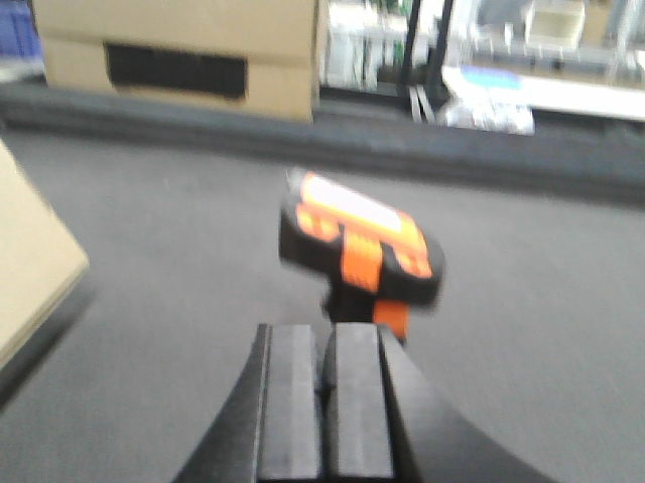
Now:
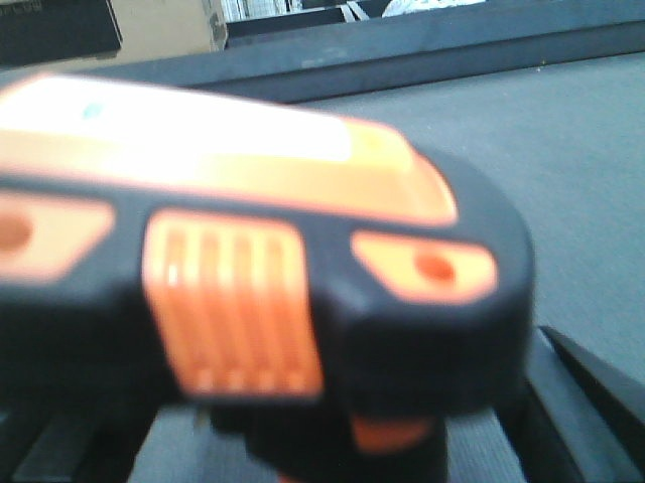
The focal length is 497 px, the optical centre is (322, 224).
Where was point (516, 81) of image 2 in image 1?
[526, 201]
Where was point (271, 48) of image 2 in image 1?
[352, 130]
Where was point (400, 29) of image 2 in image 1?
[449, 140]
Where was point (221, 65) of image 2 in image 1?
[313, 132]
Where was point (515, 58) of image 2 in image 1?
[530, 184]
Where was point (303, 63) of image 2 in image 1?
[372, 147]
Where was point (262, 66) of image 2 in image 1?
[342, 140]
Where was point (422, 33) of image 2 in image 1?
[465, 148]
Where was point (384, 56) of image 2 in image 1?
[432, 157]
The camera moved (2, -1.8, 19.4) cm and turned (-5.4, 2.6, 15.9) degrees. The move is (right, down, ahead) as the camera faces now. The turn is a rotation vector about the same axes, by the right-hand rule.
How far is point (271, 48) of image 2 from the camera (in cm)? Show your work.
In image 1: (352, 130)
Lens distortion: small
Corrected for the turn = (352, 130) rotated by (5.4, -2.6, -15.9) degrees = (296, 79)
Shift in y = 79 − 48 = 31 px
Pixels from centre = 79 − 224 = -145 px
Depth = (focal length × move down − pixels from centre × move ahead) ÷ shift = (497 × (-1.8) − (-145) × 19.4) ÷ 31 = (-894.6 − (-2813)) ÷ 31 = 1918.4 ÷ 31 = 61.9 cm
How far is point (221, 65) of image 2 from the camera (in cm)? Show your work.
In image 1: (313, 132)
Lens distortion: small
Corrected for the turn = (313, 132) rotated by (5.4, -2.6, -15.9) degrees = (258, 92)
Shift in x = 258 − 221 = 37 px
Pixels from centre = 258 − 322 = -64 px
Depth = (focal length × move right − pixels from centre × move ahead) ÷ shift = (497 × 2 − (-64) × 19.4) ÷ 37 = (994 − (-1241.6)) ÷ 37 = 2235.6 ÷ 37 = 60.4 cm
